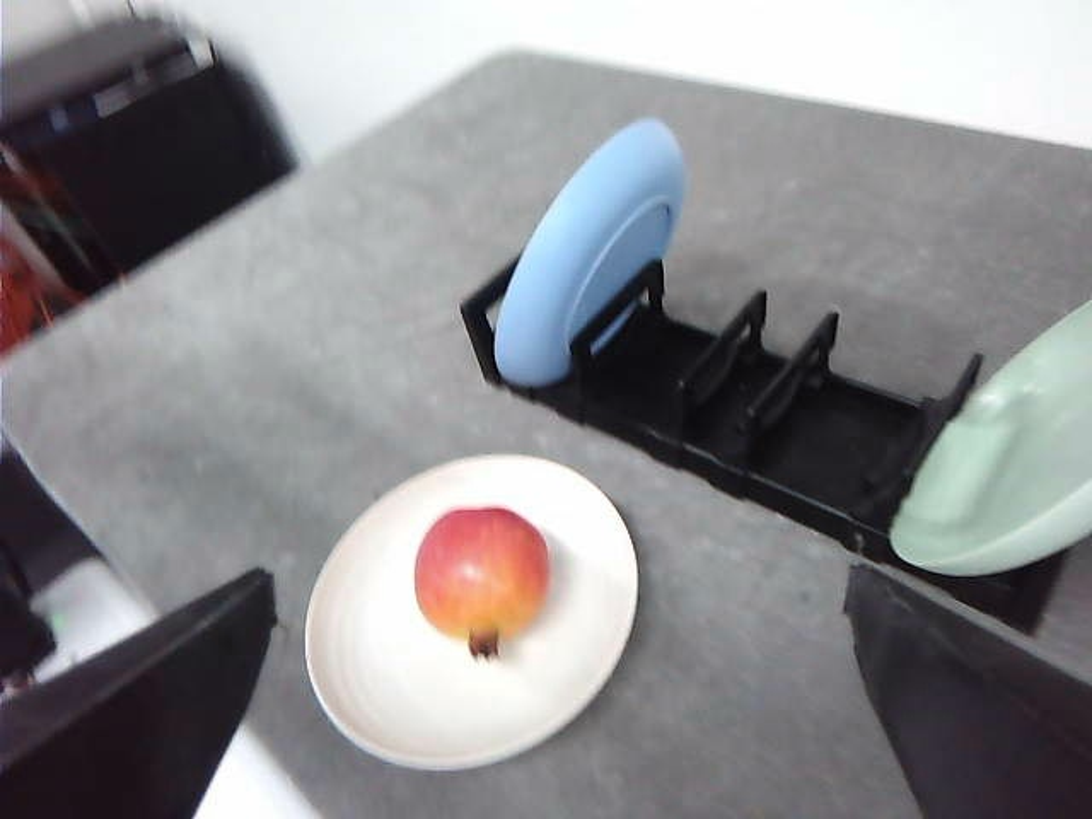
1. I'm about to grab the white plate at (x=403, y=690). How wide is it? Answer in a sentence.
The white plate at (x=403, y=690) is roughly 20.0 centimeters across.
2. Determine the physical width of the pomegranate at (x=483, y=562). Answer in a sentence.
For the pomegranate at (x=483, y=562), the width is 7.6 centimeters.
